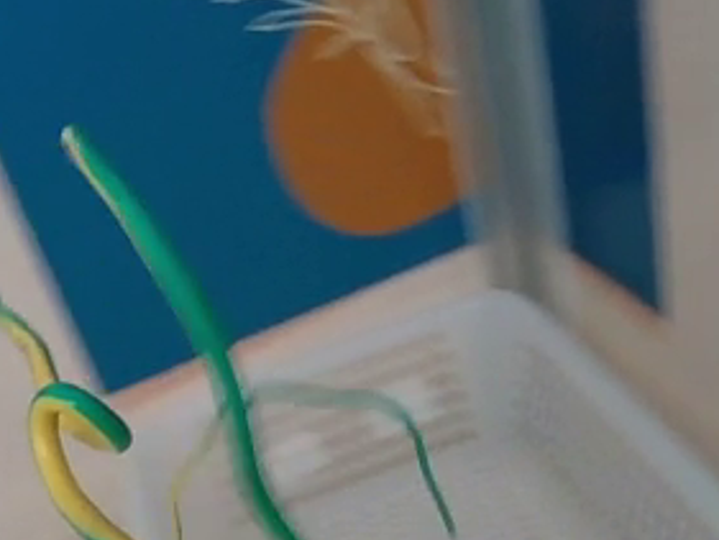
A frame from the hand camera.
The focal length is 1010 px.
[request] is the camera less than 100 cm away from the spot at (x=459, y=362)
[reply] yes
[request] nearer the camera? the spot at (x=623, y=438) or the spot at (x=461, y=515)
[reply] the spot at (x=623, y=438)
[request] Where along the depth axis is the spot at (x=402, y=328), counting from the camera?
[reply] approximately 63.4 cm
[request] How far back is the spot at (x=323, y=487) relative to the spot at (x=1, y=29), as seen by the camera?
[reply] approximately 15.5 cm
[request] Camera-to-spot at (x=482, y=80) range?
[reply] approximately 58.0 cm
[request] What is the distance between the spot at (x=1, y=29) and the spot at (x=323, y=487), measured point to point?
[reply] approximately 33.8 cm
